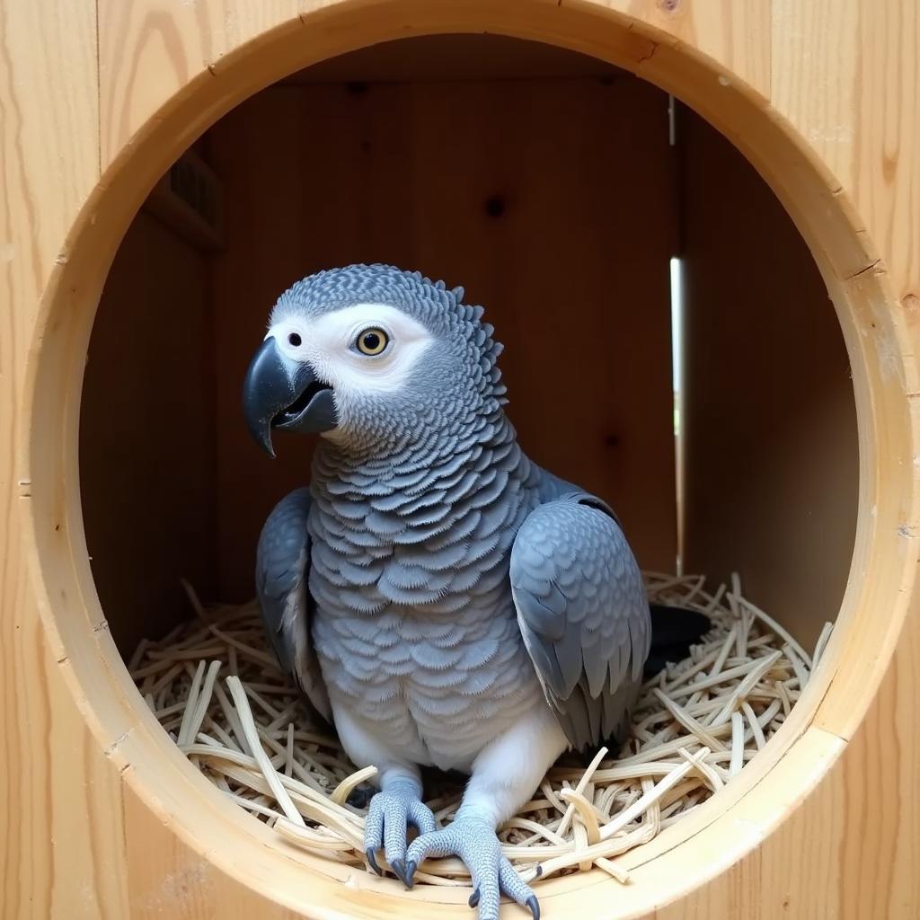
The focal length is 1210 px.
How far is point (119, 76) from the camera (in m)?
0.34
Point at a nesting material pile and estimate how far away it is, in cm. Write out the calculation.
Location: (566, 806)
Edge pixels: (174, 739), (781, 723)
Span in pixels = sqrt((781 - 174)**2 + (739 - 723)**2) = 607 px
True span ~ 20.5 cm
Depth = focal length * true span / span in pixels = 1210 * 20.5 / 607 = 40.9 cm
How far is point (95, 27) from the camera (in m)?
0.34
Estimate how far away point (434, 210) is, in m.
0.51
